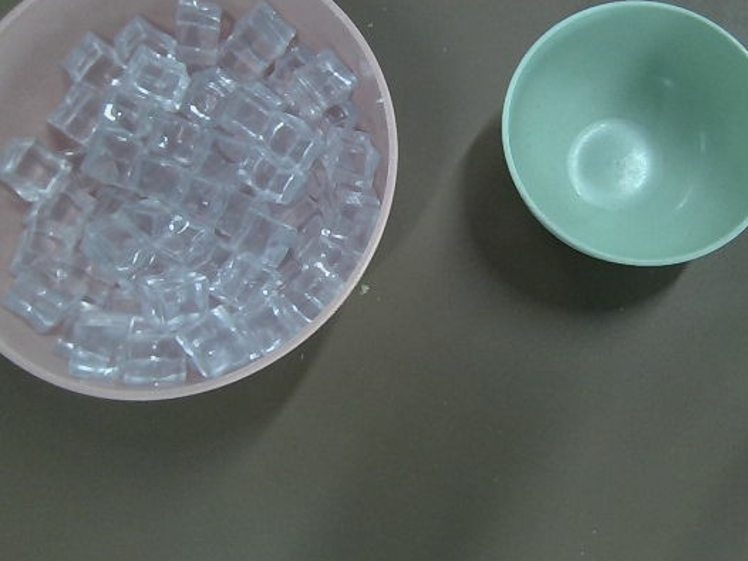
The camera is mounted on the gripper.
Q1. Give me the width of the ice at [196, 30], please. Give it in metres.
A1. 0.021 meters

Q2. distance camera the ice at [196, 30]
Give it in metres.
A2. 0.323 meters

